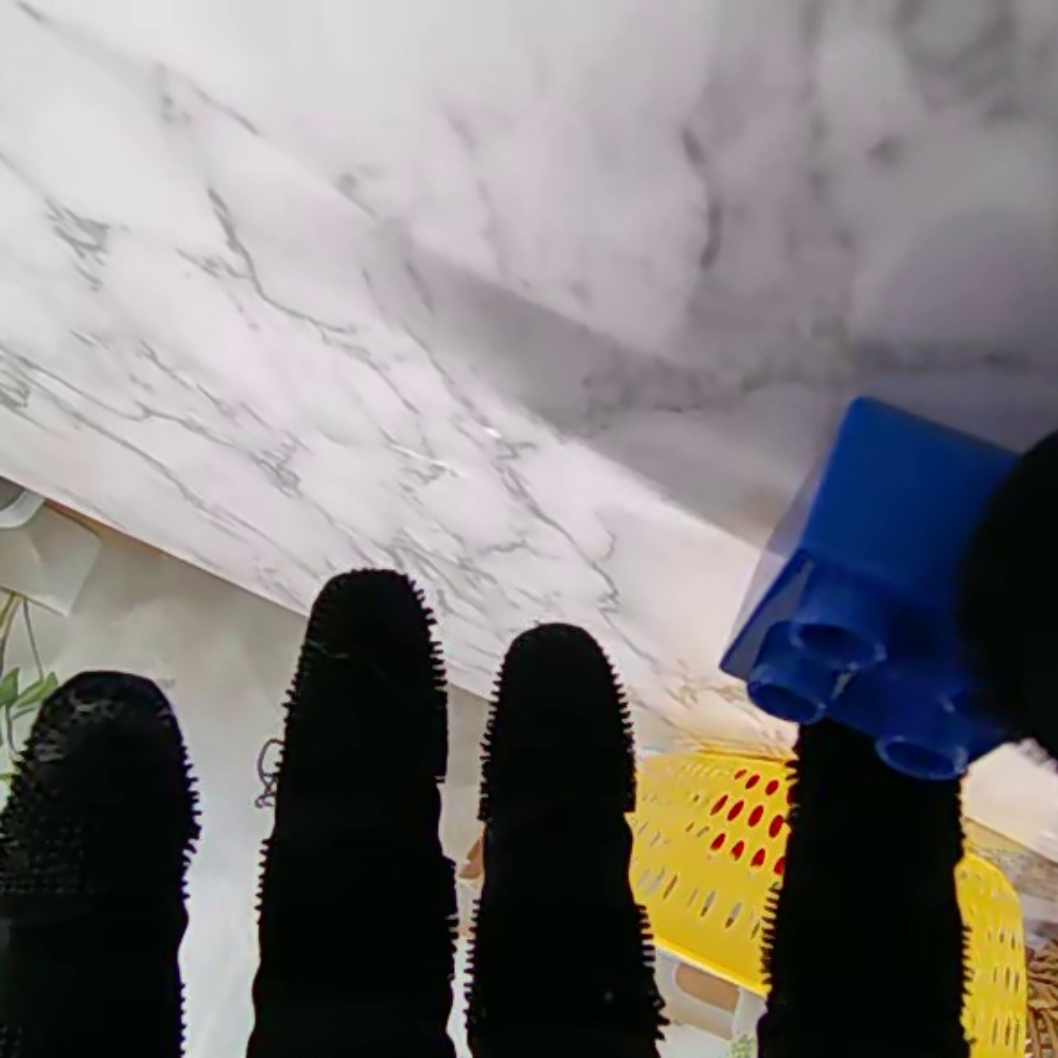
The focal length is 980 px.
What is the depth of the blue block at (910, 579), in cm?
9.1
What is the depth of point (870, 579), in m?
0.085
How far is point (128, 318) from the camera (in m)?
0.174
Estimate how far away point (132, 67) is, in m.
0.097
